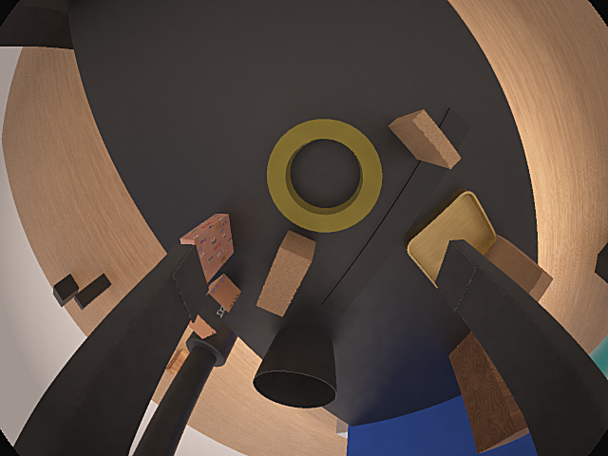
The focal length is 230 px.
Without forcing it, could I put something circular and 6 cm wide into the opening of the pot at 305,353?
yes
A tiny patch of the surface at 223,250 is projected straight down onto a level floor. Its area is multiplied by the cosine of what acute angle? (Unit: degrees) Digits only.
90
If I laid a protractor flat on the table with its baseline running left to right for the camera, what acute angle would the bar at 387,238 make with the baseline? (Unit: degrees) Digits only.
63
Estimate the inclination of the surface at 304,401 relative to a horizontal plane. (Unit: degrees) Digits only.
86
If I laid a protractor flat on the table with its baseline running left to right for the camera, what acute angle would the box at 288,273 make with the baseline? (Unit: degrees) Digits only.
67
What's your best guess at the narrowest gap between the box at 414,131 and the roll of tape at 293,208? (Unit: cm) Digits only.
3
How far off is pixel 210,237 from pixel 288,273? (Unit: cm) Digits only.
9
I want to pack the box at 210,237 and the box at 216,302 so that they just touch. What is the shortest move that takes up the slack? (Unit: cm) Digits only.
4
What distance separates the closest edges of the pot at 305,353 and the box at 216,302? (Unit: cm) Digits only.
8
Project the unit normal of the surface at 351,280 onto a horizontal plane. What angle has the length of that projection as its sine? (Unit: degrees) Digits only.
0
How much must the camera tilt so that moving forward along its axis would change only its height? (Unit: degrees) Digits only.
23
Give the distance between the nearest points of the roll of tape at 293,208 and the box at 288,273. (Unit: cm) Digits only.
2
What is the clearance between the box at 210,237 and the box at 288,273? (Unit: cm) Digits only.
6
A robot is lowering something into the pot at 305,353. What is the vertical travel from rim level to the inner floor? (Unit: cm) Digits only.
9
